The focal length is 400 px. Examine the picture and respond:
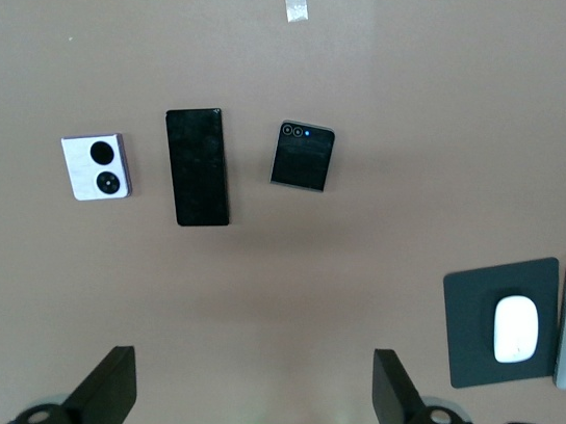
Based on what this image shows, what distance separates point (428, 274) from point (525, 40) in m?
0.325

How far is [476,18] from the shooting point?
47.0 cm

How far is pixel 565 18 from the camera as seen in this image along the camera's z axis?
46.8cm

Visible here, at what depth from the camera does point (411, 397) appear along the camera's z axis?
11.6 centimetres

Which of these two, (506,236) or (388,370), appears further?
(506,236)

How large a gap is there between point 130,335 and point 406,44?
1.872ft

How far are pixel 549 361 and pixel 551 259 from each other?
0.571ft

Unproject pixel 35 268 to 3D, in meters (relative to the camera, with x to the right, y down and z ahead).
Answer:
(-0.366, 0.084, 0.593)

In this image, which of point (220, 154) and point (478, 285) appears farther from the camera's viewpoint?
point (478, 285)

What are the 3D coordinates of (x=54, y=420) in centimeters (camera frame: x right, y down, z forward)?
(-5.9, 5.4, 10.5)

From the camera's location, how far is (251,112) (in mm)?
515

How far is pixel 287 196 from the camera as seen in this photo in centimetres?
54.9

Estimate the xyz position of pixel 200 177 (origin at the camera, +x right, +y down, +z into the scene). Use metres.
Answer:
(-0.109, -0.046, 0.532)

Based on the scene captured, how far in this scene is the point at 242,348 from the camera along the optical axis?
0.629 metres

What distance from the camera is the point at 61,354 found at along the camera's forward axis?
64.1 cm

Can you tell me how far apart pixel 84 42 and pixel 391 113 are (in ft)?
1.290

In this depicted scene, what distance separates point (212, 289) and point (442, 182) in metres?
0.357

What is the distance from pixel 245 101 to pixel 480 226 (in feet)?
1.182

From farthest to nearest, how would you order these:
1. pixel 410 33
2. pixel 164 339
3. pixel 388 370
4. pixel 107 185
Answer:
pixel 164 339 → pixel 107 185 → pixel 410 33 → pixel 388 370

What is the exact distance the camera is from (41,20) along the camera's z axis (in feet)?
1.584

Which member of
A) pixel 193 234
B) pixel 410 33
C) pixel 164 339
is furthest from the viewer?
pixel 164 339

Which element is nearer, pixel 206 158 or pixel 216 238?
pixel 206 158

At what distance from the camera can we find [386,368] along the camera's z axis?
13.3 centimetres
